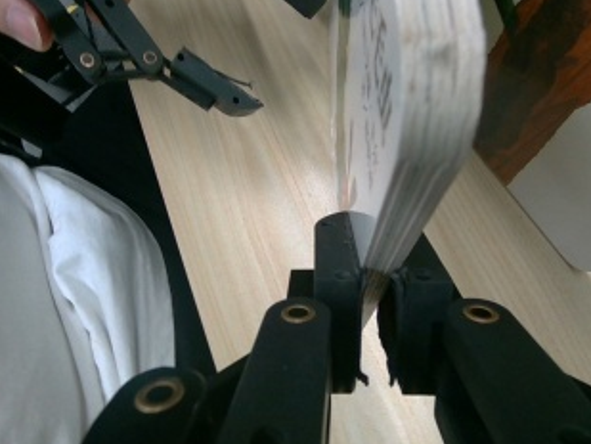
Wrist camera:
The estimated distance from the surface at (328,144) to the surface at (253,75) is 7 cm.
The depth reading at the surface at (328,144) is 21 cm.
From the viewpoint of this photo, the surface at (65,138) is 39 cm away.
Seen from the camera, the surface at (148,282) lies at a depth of 28 cm.
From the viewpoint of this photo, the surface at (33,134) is 57 cm away.
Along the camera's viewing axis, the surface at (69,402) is 24 cm out.
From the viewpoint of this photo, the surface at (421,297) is 7 cm away.
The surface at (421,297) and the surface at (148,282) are 24 cm apart.
